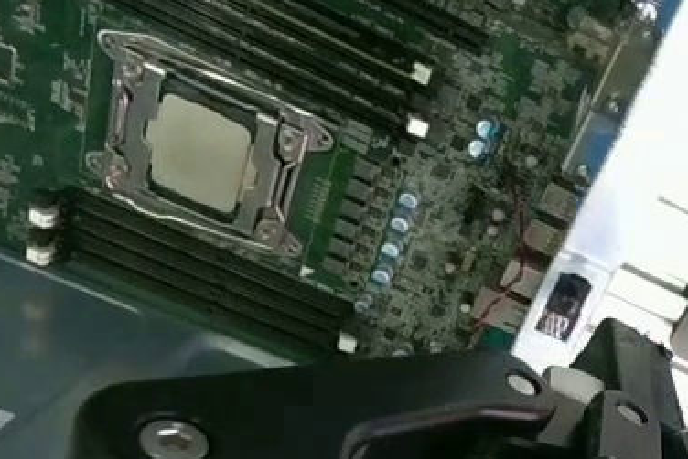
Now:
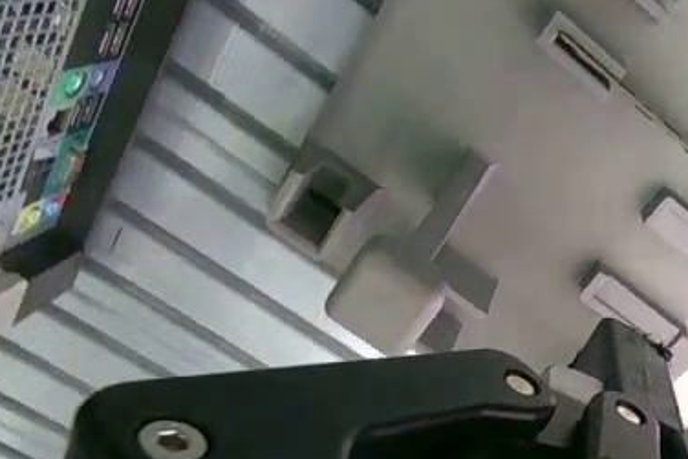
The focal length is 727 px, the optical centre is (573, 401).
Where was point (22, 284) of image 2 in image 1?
out of view
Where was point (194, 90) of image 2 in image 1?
hidden
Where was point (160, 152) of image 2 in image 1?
hidden
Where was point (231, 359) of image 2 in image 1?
out of view
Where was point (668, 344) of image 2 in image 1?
out of view
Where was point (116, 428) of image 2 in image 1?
on the gripper
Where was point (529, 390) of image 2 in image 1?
on the gripper
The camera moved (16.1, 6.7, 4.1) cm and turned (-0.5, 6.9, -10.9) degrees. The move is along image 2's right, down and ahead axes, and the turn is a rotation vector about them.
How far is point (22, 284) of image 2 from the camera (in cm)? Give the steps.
Match in image 1: out of view, so can't triangulate
Depth by eye: about 31.9 cm
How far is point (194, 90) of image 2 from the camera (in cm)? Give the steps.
Match in image 1: hidden, so can't triangulate
Depth by eye: about 32.7 cm
